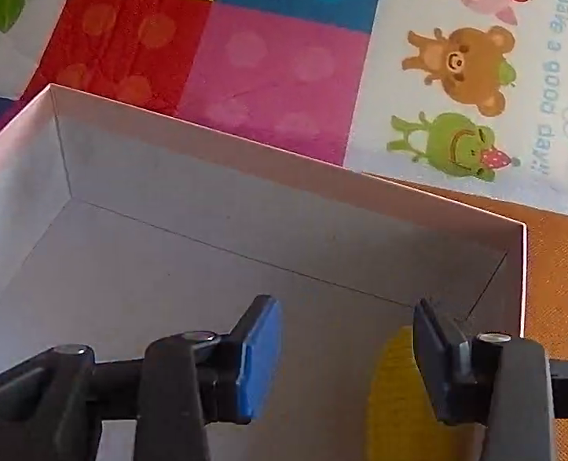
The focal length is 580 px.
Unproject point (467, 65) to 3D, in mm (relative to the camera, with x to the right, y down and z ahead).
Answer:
(110, -99, 331)

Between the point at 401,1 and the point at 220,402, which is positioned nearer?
the point at 220,402

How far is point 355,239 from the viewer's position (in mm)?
228

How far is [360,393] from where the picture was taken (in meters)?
0.223

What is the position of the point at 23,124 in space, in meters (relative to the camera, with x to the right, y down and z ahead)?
(-0.103, -0.039, 0.211)

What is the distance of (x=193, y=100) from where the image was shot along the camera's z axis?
13.07 inches

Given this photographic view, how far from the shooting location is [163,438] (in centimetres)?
6.9

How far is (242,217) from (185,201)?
0.025 metres

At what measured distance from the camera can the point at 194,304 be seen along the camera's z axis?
0.795 feet

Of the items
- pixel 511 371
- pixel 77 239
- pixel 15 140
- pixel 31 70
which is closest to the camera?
pixel 511 371

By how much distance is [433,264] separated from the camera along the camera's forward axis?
224 millimetres

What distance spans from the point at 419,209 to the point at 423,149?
12.9 centimetres

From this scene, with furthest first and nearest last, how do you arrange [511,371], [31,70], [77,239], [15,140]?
[31,70]
[77,239]
[15,140]
[511,371]

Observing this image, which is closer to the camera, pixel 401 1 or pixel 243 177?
pixel 243 177

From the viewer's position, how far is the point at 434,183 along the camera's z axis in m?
0.315

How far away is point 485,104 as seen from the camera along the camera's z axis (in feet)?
1.082

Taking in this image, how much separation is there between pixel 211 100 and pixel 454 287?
0.590ft

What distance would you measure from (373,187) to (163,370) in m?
0.136

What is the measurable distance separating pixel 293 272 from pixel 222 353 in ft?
0.503

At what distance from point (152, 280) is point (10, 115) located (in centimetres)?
14.7

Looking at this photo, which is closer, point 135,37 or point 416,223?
point 416,223

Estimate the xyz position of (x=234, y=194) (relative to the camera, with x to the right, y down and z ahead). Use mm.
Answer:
(-20, -14, 231)

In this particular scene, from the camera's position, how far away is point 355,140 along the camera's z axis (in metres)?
0.328
